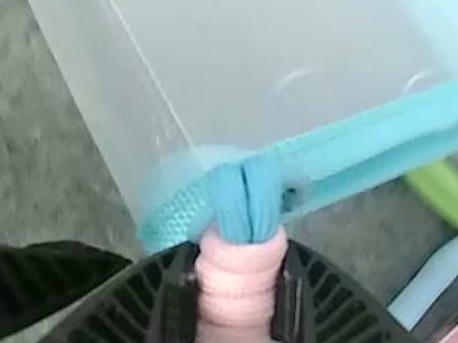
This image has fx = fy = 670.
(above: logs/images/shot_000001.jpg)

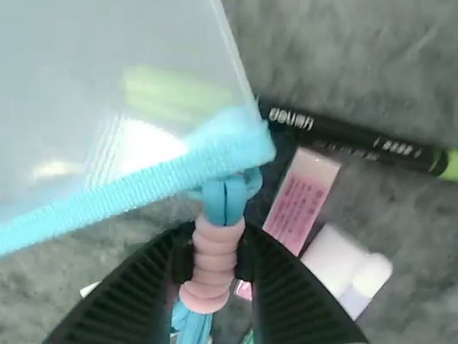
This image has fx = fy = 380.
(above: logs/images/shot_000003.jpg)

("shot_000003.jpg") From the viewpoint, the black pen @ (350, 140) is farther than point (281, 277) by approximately 4.1 cm.
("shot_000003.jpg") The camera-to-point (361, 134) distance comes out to 14.4 cm.
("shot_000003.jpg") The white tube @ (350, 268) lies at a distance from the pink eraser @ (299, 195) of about 3.8 cm.
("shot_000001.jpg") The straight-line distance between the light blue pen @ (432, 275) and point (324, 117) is 7.2 cm.
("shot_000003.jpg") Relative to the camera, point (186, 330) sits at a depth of 14.4 cm.
